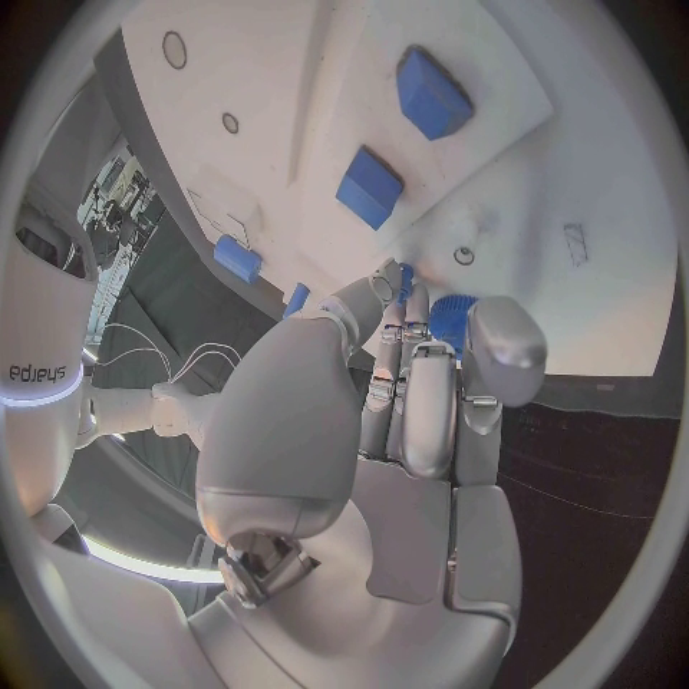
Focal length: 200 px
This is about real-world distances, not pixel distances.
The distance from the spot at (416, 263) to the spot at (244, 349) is 137.2 centimeters.
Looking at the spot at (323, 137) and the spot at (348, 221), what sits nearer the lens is the spot at (323, 137).
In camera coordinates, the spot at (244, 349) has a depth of 125.0 centimeters.
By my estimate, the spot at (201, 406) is 35.0 centimeters from the camera.
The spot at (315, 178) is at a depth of 9.1 centimeters.
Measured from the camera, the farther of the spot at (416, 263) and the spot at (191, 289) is the spot at (191, 289).
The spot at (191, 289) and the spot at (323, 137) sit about 161.2 centimeters from each other.
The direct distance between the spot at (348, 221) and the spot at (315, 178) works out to 2.8 centimeters.
